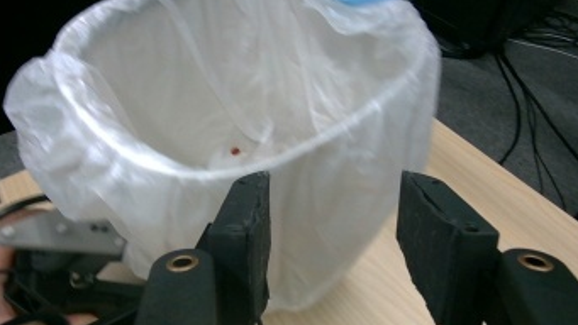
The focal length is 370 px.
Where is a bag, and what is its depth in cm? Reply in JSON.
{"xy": [200, 100], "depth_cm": 33.9}
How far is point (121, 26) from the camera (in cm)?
24.4
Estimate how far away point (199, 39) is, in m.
0.296
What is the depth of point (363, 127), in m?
0.180
